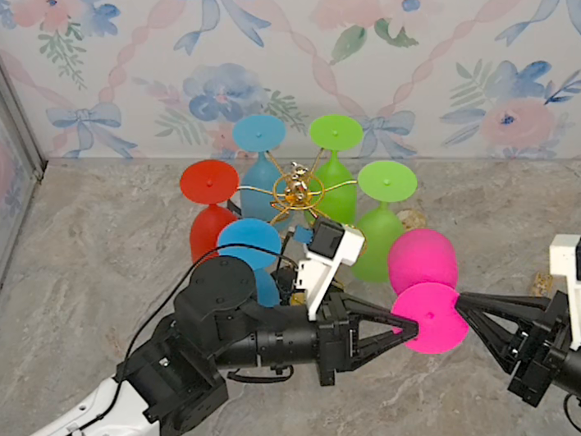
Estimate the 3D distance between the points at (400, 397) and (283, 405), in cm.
17.7
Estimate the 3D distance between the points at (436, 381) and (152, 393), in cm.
54.9
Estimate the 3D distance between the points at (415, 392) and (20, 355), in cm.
62.2
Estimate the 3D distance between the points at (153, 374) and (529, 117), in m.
0.93
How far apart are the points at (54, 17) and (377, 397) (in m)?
0.81
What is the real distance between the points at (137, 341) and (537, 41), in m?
0.86
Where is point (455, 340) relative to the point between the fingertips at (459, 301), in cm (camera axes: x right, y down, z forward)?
0.0, 3.9, 1.3
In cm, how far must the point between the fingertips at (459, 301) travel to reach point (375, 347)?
9.2
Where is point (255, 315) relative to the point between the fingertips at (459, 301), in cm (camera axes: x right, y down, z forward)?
-19.0, 0.3, -7.3
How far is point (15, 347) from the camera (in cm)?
97.8
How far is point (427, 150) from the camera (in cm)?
126.1
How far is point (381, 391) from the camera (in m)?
0.94
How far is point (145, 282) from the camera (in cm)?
106.0
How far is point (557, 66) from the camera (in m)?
1.11
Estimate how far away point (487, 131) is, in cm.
121.8
